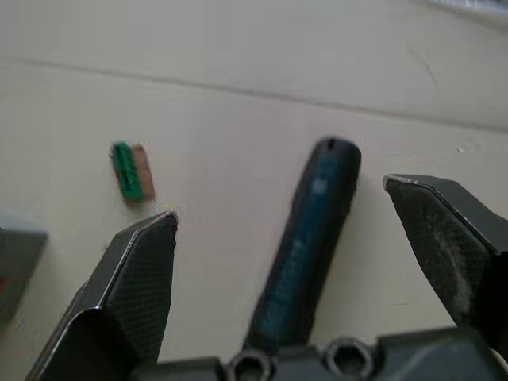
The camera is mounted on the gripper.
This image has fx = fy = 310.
Looking at this picture, how long is the green terminal block at 125,170, in inches?
1.7
Depth to the green terminal block at 125,170, please. (Unit: inches)
8.2
Grasp planning: width of the green terminal block at 125,170, in inches?
0.5
